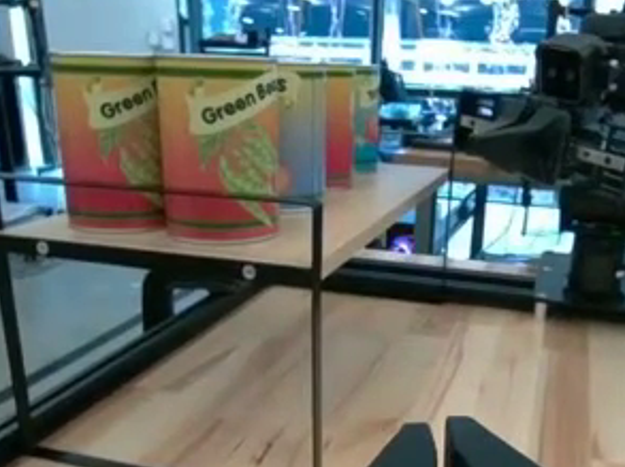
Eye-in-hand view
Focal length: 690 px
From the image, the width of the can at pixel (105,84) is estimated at 5.5 cm.
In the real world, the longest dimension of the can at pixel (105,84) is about 9.5 cm.
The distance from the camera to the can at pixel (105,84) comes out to 37.5 cm.
